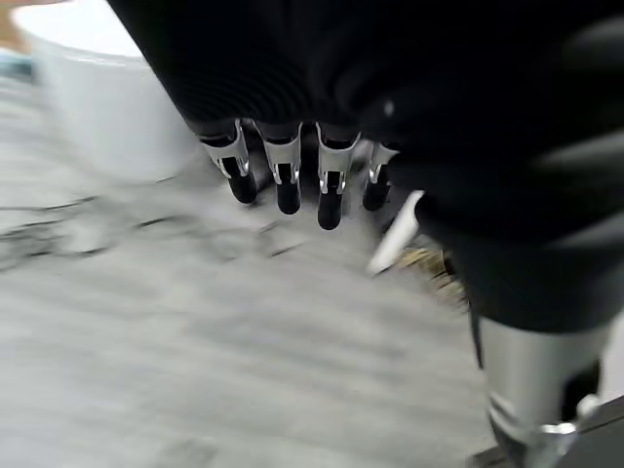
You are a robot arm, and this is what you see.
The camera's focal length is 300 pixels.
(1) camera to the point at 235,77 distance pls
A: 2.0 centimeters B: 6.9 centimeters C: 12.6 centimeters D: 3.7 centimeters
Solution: B
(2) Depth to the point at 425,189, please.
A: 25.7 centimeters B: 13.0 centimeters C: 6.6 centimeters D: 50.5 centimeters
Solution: C
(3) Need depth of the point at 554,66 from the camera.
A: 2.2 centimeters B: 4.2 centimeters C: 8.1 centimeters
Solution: B
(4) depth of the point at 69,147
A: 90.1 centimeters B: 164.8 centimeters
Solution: A
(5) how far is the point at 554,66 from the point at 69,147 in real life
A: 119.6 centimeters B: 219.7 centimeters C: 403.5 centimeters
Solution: A
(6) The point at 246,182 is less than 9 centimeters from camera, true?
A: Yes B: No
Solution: B
